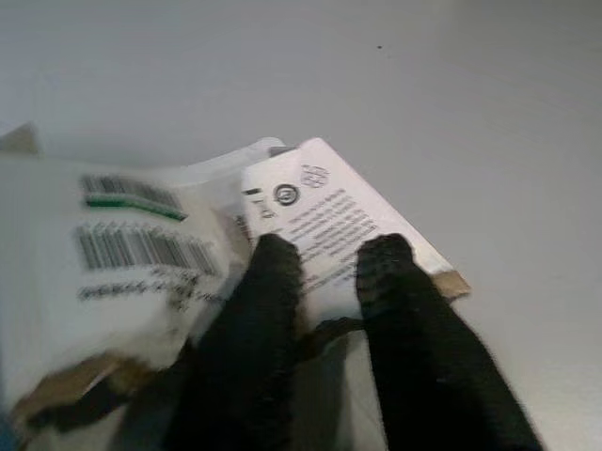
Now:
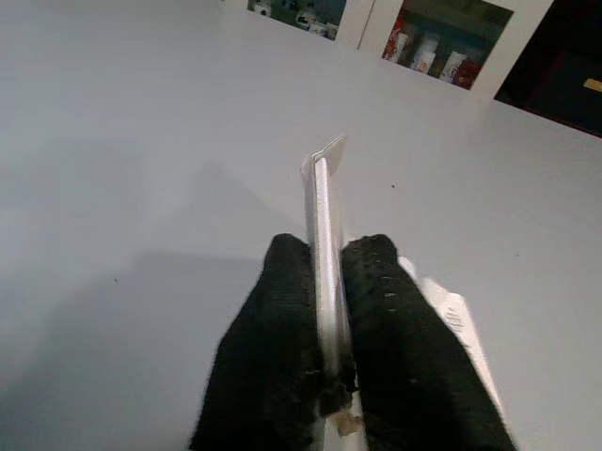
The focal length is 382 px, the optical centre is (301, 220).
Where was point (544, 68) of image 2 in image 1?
out of view
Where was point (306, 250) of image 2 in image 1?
on the gripper
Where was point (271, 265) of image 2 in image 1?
on the gripper
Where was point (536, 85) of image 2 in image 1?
out of view
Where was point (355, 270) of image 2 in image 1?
on the gripper
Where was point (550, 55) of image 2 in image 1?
out of view
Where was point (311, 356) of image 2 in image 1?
on the gripper
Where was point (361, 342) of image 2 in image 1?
on the gripper
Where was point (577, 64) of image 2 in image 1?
out of view
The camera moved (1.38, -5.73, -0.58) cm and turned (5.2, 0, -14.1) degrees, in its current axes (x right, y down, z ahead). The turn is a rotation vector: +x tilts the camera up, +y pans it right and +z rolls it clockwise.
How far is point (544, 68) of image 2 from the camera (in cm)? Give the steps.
Same point in image 1: out of view, so can't triangulate
Depth by eye ≈ 85.4 cm
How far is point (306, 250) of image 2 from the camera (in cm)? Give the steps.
Same point in image 1: it moves with the camera, so can't triangulate
Depth by eye ≈ 8.0 cm
